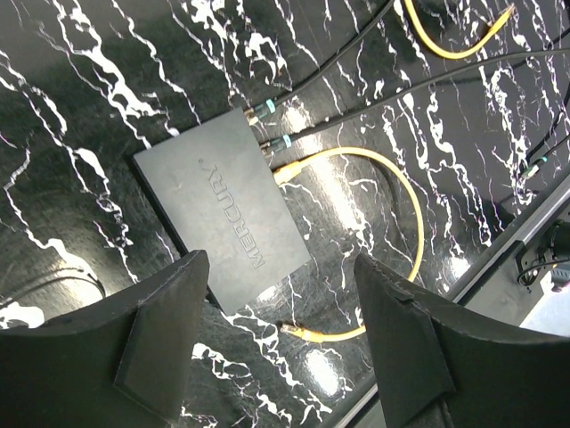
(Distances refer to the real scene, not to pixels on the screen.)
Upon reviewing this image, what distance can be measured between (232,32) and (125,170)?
0.518ft

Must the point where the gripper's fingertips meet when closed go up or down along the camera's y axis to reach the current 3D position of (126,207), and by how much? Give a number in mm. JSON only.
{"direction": "up", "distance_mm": 28}

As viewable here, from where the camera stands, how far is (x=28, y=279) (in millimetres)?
261

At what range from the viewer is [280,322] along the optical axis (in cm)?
36.3

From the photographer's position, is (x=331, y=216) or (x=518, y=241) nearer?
(x=331, y=216)

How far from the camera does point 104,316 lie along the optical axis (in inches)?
3.08

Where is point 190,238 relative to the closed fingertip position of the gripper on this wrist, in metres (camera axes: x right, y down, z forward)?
(-0.078, -0.002, 0.140)

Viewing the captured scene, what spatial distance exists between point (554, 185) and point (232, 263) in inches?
22.84

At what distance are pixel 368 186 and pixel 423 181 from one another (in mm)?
90

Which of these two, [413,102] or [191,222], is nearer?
[191,222]

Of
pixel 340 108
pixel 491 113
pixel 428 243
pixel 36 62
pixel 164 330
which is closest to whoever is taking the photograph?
pixel 164 330

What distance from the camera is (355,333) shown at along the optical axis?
39.7 cm

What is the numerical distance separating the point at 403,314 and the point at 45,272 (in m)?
0.28

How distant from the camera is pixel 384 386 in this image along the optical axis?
0.11 m

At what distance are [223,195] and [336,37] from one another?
0.698 ft

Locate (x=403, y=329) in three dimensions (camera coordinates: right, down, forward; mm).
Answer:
(31, 30, 93)

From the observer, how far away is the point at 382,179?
410 millimetres

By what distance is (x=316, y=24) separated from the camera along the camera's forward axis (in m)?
0.35

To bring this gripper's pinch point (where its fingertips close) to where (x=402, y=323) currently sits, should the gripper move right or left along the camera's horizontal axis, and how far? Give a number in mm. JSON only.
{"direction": "right", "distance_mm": 33}

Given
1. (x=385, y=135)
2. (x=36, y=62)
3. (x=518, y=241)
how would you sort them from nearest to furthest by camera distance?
(x=36, y=62) → (x=385, y=135) → (x=518, y=241)

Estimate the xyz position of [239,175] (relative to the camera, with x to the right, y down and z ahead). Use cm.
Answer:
(-4.1, -3.7, 30.4)

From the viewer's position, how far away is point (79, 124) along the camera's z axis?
26.8 centimetres

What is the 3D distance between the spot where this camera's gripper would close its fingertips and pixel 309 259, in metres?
0.20

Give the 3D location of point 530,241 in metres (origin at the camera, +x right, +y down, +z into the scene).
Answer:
(0.394, 0.039, 0.554)

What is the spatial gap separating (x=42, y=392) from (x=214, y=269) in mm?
249

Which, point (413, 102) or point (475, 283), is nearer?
point (413, 102)

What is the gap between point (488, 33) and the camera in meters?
0.47
